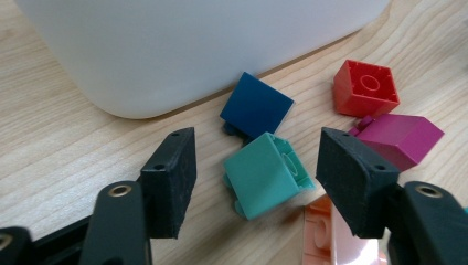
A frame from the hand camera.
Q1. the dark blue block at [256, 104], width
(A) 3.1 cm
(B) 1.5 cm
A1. A

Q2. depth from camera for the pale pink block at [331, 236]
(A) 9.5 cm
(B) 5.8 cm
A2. A

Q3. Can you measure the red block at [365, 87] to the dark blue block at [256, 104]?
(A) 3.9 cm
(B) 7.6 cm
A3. B

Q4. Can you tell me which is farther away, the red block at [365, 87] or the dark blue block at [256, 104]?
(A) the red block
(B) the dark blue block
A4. A

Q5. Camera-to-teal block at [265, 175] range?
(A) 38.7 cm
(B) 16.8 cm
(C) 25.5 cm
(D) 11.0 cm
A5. D

